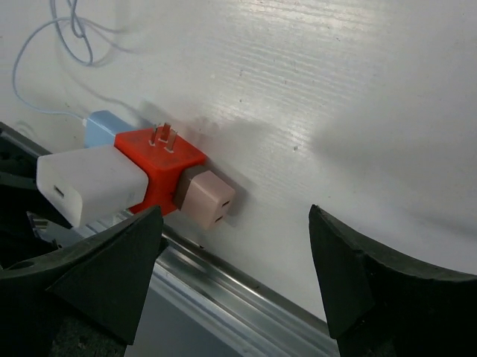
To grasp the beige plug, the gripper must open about 0.050 m.
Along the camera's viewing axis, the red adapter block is 0.231 m out.
